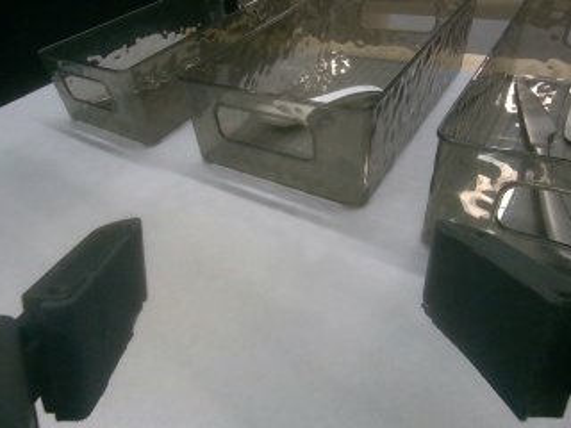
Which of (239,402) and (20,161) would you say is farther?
(20,161)

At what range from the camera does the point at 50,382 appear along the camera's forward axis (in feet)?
0.200

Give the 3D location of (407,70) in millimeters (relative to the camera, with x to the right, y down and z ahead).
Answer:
(79, -93, 260)

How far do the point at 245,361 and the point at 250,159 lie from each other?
156 millimetres

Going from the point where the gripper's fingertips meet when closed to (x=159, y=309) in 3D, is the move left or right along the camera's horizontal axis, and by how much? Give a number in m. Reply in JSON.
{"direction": "left", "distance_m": 0.073}

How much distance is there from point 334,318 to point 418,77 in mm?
186

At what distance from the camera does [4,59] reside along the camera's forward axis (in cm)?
59.1

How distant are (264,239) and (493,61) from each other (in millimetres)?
199

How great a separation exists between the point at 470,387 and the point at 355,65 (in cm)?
36.7

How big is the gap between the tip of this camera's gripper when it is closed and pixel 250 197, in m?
0.186

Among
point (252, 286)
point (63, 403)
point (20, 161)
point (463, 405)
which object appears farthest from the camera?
point (20, 161)

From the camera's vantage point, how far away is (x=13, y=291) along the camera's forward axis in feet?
0.793

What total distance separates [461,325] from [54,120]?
0.475 meters

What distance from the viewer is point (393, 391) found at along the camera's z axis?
183mm

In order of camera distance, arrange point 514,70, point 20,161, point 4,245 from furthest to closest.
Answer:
1. point 514,70
2. point 20,161
3. point 4,245

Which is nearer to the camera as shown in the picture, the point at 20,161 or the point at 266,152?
the point at 266,152

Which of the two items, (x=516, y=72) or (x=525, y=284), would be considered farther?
(x=516, y=72)

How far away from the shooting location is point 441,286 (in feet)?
0.306

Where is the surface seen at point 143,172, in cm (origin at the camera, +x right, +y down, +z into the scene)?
(-12.5, -3.7, 33.2)

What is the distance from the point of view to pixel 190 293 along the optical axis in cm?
23.2

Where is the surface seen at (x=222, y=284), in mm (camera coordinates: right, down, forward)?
(-39, 43, 235)

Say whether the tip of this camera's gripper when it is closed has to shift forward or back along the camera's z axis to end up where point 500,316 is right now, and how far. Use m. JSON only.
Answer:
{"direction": "back", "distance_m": 0.036}

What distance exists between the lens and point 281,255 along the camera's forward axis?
0.818ft

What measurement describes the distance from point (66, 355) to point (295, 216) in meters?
0.221

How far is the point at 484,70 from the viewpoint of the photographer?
25.7cm

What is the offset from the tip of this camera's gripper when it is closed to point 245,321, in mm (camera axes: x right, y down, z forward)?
(-21, 54, 102)

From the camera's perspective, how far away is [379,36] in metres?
0.448
